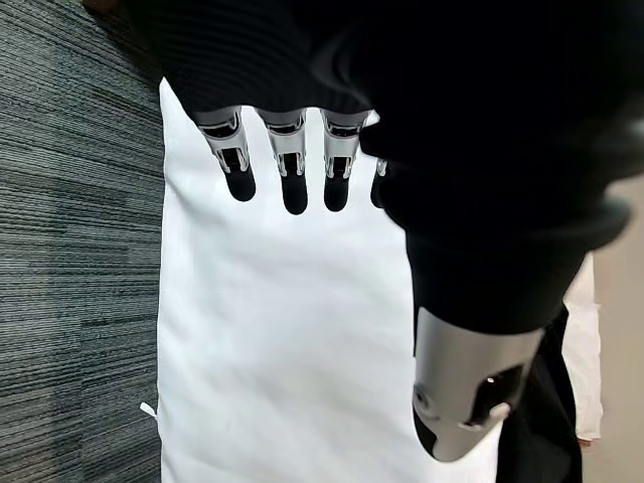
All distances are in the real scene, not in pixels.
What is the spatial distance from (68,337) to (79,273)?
107 millimetres

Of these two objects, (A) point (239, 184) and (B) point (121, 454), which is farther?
(B) point (121, 454)

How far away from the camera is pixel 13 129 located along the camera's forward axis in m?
0.47

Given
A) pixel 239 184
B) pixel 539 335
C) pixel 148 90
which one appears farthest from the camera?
pixel 148 90

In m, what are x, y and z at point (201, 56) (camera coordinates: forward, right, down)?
(0.066, -0.027, -0.043)

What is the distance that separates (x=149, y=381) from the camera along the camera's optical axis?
0.63 m

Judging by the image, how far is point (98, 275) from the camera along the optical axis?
56.0cm

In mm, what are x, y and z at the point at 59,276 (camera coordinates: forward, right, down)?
(512, -436, 27)

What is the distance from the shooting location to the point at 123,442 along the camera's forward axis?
584 millimetres

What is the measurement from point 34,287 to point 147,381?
0.26 metres

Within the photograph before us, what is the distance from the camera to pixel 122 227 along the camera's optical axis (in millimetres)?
598

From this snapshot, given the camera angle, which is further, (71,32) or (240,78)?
(71,32)

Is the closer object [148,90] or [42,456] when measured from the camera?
[42,456]

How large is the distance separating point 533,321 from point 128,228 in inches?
27.39

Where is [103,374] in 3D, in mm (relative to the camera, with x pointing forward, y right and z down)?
(560, -400, 204)

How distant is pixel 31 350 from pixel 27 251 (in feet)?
0.50

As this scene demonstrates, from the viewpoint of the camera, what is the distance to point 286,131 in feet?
0.46

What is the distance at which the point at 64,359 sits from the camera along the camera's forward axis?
0.51m

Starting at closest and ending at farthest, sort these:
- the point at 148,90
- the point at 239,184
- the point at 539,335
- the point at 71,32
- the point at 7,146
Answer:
the point at 539,335, the point at 239,184, the point at 7,146, the point at 71,32, the point at 148,90

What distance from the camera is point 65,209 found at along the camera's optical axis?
1.713 feet

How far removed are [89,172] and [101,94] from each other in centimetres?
15.0

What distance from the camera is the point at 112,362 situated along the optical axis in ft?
1.88

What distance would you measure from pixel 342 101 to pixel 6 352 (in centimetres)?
62.3
